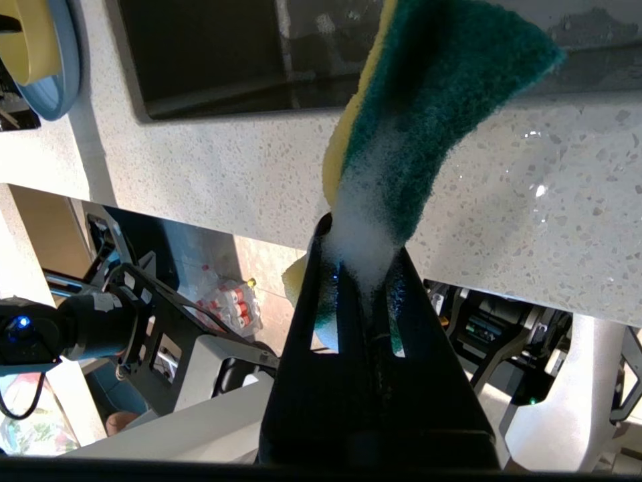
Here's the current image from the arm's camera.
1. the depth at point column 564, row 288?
The depth is 21.7 centimetres.
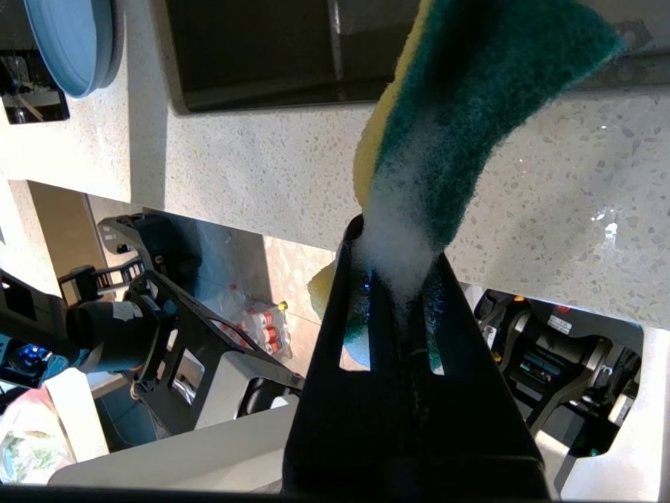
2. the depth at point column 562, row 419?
The depth is 102.9 centimetres.
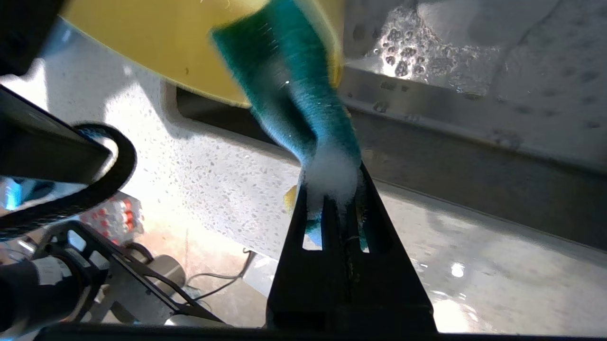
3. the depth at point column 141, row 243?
The depth is 170.3 centimetres.
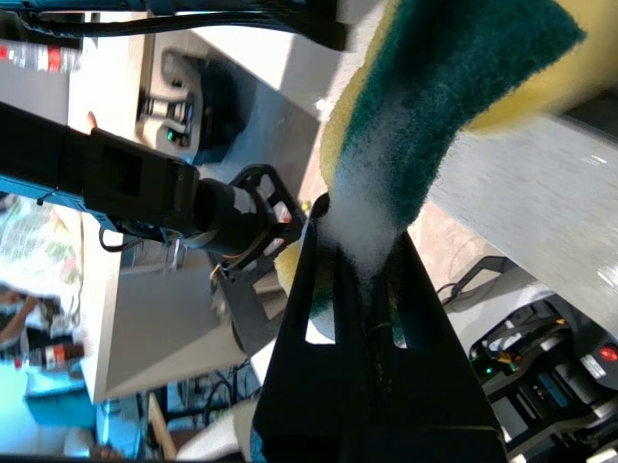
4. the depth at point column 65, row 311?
The depth is 157.7 centimetres.
